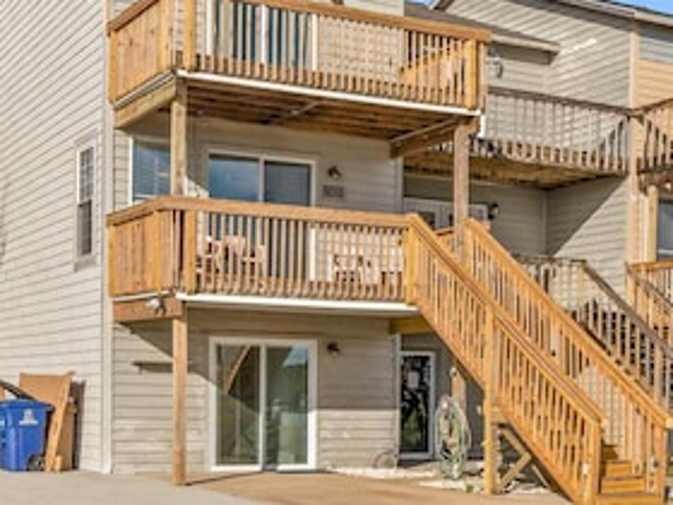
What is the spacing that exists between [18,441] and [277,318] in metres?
3.98

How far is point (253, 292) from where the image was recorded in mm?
14791

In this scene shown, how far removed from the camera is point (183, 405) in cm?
1485

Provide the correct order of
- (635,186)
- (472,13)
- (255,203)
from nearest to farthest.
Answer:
1. (255,203)
2. (635,186)
3. (472,13)

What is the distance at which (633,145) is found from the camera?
21491mm

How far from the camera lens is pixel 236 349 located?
16.9 m

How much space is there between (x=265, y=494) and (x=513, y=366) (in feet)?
10.6

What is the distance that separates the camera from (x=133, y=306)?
15347 millimetres

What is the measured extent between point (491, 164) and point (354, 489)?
727cm

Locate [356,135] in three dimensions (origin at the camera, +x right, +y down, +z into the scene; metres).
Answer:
(0.29, -1.73, 17.98)

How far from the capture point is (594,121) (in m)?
21.7

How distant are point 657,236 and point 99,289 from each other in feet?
34.8

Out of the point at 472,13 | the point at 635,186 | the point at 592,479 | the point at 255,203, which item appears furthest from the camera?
the point at 472,13

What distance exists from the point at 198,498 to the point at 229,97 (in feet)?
17.2

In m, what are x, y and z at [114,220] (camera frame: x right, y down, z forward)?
(-2.92, -0.42, 15.64)

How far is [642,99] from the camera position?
73.2 feet

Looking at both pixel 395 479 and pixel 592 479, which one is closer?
pixel 592 479

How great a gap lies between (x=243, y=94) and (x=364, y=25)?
231cm

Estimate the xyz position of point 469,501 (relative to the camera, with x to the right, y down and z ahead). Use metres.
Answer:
(1.44, 2.72, 13.53)

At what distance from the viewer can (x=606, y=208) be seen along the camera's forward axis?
21603 millimetres

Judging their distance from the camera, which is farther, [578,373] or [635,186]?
[635,186]

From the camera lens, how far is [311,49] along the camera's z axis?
16.4 m

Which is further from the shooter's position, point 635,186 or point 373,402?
point 635,186
